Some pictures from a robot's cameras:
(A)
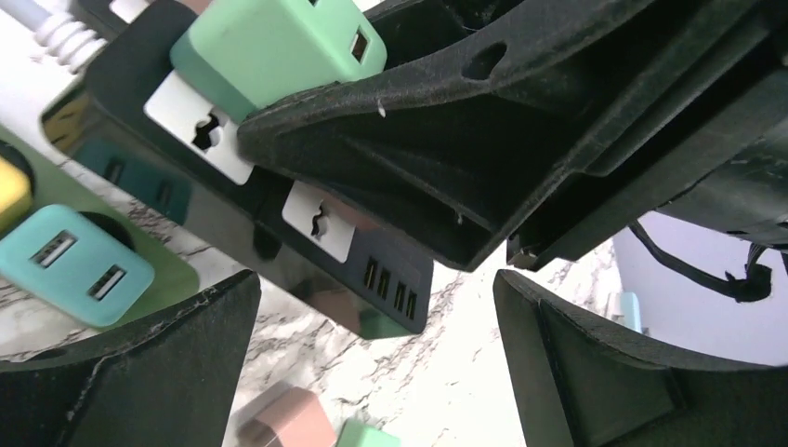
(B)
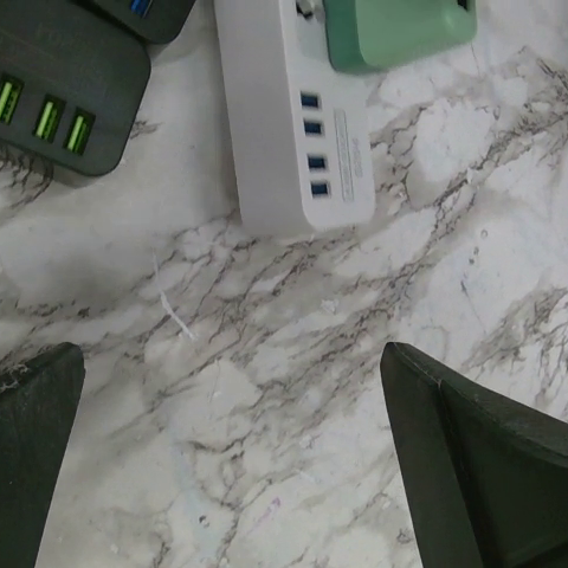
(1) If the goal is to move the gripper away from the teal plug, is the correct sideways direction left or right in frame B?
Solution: left
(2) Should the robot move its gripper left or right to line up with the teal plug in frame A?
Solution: left
